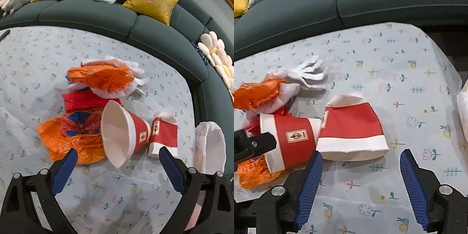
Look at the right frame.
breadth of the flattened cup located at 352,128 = 78 mm.
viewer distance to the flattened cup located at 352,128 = 234 mm.
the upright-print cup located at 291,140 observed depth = 219 mm.
